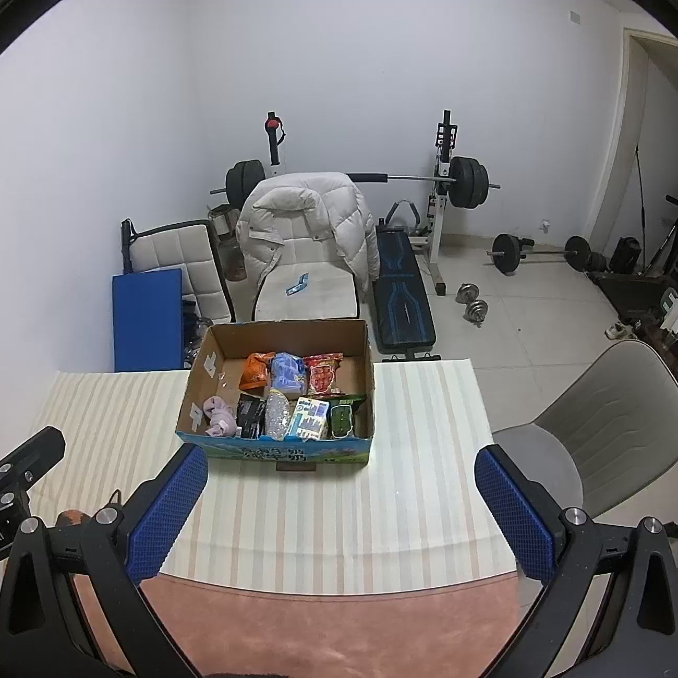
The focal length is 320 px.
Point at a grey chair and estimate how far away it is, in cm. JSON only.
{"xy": [598, 432], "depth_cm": 65.8}
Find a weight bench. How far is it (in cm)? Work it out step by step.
Position in the image: (402, 303)
Edge pixels: (373, 294), (425, 290)
Size in the image = √((425 − 373)² + (294 − 290)²) = 52 px
True size ≈ 28.4 cm
Depth = focal length × true size / size in the image = 320 × 28.4 / 52 = 174.8 cm
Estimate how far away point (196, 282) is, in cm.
112.7
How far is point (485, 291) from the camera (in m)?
1.910
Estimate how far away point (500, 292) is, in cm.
190.5
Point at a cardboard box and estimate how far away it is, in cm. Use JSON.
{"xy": [196, 402], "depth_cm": 56.1}
